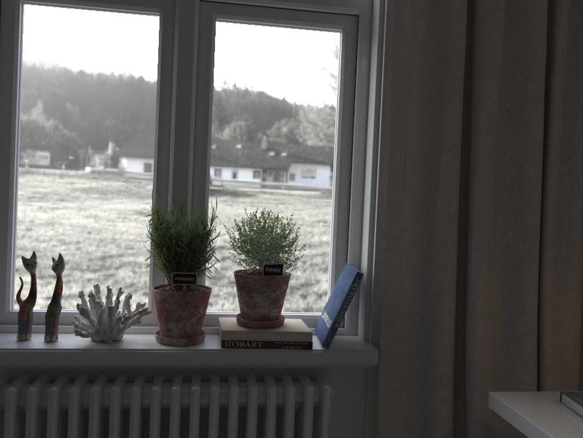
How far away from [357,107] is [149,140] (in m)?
0.60

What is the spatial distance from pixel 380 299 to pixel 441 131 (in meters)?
0.48

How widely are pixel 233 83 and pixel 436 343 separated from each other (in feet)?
2.97

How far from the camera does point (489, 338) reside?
4.95 feet

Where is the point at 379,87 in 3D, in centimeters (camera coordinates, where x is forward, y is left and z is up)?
(160, -24, 36)

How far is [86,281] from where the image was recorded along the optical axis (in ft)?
5.33

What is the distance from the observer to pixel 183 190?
5.26 ft

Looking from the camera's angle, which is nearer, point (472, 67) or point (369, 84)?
point (472, 67)

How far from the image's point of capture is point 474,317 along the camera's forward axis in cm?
148

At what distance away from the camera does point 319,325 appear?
1650 mm

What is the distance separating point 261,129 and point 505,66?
0.69m

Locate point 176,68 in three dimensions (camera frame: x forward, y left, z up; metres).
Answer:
(1.59, 0.31, 0.41)

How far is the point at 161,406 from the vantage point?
1.46 meters

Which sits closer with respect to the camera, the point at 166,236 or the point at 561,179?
the point at 166,236

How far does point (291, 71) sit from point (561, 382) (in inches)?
44.6

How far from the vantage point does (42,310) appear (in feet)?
5.29

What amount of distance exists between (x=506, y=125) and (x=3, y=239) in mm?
1386

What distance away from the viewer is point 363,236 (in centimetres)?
166

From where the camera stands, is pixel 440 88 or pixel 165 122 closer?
pixel 440 88

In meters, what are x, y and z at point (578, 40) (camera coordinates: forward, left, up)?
(1.57, -0.79, 0.49)

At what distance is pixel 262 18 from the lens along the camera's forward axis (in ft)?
5.37
